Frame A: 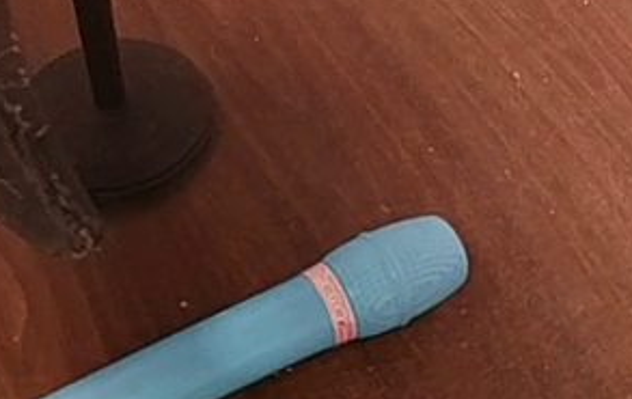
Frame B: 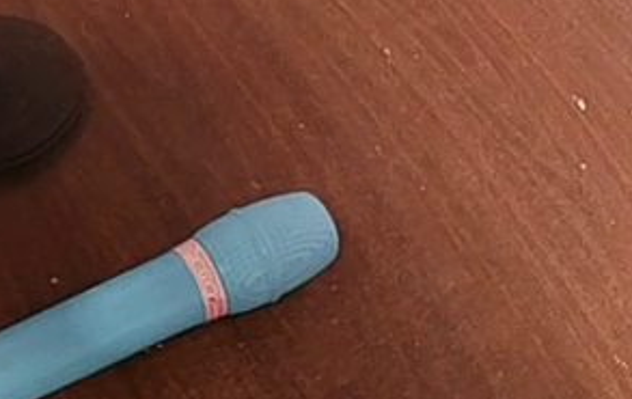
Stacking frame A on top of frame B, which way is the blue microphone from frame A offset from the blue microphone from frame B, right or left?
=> right
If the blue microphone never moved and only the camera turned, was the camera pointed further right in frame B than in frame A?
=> yes
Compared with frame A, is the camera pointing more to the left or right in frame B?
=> right
